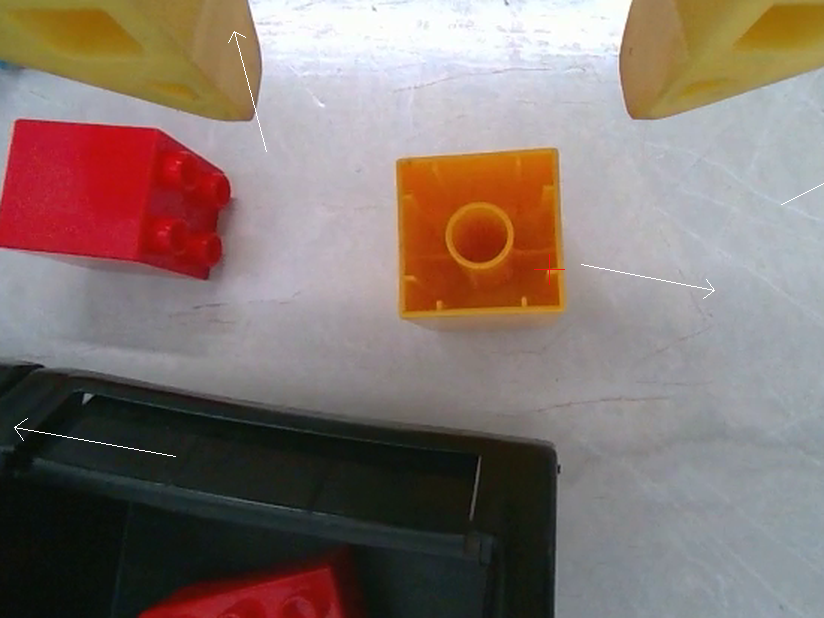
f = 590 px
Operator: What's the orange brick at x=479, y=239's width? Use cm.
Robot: 3.1
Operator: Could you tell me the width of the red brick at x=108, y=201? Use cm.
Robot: 3.2
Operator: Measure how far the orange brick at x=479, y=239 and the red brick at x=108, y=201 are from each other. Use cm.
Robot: 8.7
